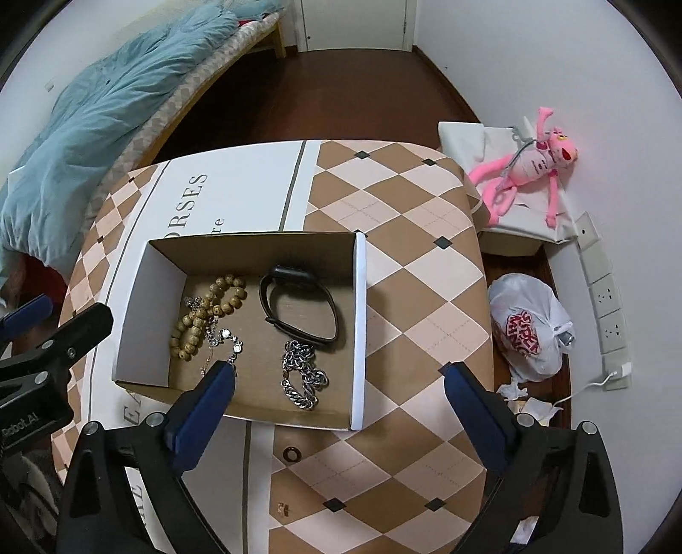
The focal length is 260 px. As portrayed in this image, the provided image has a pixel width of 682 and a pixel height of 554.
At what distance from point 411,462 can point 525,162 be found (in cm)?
72.7

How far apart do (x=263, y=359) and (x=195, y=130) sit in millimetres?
1436

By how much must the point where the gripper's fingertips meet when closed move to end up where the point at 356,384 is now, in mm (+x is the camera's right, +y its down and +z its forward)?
(8, 12, 1)

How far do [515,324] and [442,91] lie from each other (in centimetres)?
141.8

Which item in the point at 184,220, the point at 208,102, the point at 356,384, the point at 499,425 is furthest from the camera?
the point at 208,102

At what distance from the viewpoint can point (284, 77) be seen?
4.088ft

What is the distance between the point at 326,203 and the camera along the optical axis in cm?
26.0

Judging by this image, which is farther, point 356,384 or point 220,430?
point 220,430

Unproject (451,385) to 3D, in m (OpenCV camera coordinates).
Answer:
(0.049, 0.042, 0.101)

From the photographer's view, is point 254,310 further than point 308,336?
Yes

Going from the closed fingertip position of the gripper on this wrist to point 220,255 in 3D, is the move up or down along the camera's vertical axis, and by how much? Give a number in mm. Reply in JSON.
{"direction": "up", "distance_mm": 64}

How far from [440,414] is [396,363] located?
2.25 inches

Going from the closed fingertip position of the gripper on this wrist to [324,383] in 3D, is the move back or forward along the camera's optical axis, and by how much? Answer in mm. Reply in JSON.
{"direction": "forward", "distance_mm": 64}

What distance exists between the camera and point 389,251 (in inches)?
9.33

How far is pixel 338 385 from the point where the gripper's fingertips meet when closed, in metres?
0.07

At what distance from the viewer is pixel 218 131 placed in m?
1.03

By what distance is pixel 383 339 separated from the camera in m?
0.21

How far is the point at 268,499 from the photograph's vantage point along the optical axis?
0.16 m

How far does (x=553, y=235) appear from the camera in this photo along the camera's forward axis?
1.708ft

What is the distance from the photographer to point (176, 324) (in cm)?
21.5

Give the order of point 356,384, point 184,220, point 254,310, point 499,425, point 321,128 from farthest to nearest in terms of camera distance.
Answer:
point 321,128, point 184,220, point 254,310, point 356,384, point 499,425

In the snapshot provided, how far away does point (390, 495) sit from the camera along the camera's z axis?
15.9 cm

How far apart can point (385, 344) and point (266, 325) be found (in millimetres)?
100

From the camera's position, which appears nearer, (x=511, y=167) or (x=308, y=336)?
(x=308, y=336)

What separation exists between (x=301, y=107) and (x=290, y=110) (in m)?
0.06

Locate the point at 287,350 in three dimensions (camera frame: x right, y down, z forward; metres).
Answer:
(-0.041, 0.048, 0.203)

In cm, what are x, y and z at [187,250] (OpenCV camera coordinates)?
(-12.4, -3.2, 18.8)
